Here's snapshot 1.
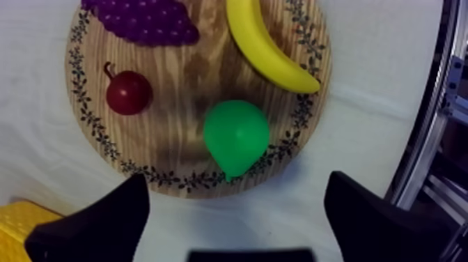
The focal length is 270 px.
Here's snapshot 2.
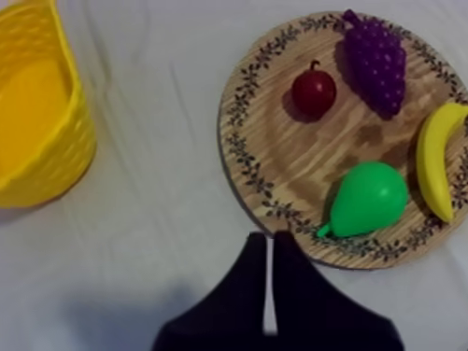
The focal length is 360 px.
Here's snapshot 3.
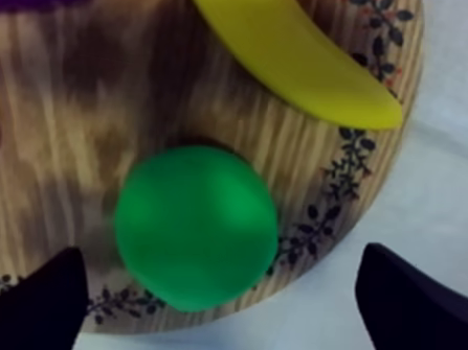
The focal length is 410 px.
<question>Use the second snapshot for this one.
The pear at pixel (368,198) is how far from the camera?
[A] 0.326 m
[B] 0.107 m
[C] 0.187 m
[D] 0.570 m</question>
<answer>[A]</answer>
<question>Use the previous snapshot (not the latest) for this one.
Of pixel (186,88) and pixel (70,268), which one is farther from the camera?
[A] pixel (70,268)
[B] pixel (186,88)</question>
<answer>[B]</answer>
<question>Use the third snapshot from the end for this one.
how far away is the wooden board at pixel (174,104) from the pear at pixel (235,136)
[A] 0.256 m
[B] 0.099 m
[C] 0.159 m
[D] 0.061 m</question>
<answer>[B]</answer>
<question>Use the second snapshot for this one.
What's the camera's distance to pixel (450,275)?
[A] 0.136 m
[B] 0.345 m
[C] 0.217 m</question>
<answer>[B]</answer>
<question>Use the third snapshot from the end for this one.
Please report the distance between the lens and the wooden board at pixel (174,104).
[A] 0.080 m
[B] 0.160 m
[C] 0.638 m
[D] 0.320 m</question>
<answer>[D]</answer>
